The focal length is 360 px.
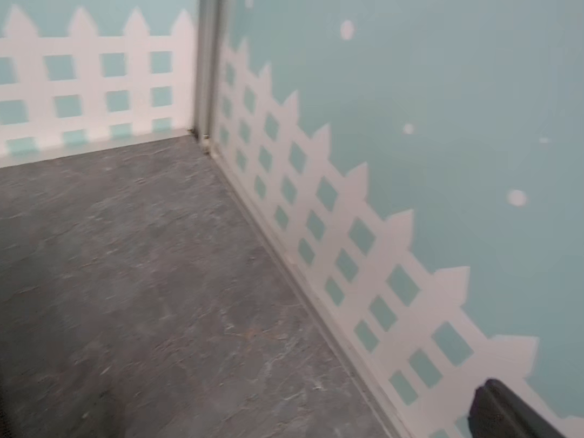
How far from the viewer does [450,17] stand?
0.806 ft

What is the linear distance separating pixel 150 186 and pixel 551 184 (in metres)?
0.435

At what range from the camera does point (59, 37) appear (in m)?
0.424

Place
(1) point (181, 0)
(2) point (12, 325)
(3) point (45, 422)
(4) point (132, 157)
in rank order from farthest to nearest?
(4) point (132, 157) → (1) point (181, 0) → (2) point (12, 325) → (3) point (45, 422)

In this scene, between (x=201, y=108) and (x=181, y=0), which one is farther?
(x=201, y=108)

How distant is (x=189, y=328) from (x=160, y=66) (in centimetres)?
34.4

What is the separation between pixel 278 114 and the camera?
1.429ft

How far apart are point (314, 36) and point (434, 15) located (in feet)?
0.441

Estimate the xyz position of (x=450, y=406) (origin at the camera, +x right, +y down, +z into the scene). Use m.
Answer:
(0.144, 0.159, 0.333)

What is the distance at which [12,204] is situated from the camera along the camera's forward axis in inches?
16.25

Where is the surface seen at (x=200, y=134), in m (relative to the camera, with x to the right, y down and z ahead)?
(-0.146, -0.127, 0.583)

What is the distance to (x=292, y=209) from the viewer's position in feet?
1.513

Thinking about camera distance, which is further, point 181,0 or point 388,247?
point 181,0

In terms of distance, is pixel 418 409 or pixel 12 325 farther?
pixel 418 409

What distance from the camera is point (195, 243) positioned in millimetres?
440

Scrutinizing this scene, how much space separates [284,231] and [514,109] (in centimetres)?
31.1

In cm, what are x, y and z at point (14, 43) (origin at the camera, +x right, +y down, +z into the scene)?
(-30.9, -18.3, 40.4)

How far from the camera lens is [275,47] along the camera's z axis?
1.341 ft

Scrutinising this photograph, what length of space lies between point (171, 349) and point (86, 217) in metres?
0.185

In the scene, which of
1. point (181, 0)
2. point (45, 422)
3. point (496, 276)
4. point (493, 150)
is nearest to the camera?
point (493, 150)

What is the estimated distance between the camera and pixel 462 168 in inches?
10.47

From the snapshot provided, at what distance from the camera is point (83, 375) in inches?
12.52

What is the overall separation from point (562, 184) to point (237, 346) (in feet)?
0.980
